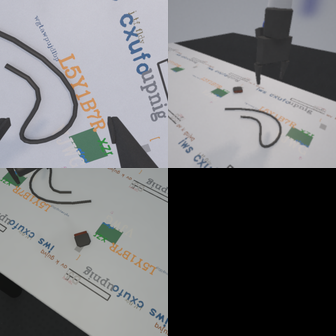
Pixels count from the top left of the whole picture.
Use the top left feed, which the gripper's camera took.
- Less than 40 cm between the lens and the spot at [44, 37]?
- Yes
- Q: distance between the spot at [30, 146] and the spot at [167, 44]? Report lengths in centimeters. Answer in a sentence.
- The 3D distance between the spot at [30, 146] and the spot at [167, 44] comes to 23.2 cm.
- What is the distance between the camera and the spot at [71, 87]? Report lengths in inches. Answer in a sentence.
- In this image, the depth of the spot at [71, 87] is roughly 8.2 in.
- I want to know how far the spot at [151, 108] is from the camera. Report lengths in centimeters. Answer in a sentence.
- The distance between the lens and the spot at [151, 108] is 22.3 cm.
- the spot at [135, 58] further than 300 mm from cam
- No
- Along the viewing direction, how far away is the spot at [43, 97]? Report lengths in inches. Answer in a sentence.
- The spot at [43, 97] appears at a camera distance of 8.6 in.
